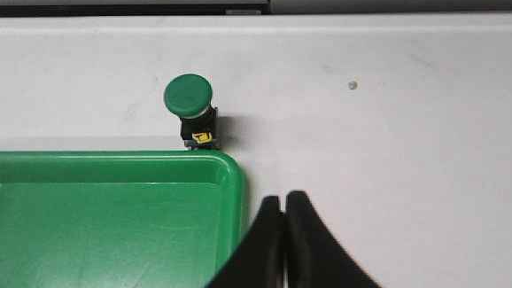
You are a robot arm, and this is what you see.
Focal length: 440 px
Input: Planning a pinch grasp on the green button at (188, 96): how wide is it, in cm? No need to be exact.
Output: 4 centimetres.
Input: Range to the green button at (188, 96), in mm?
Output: 342 millimetres.
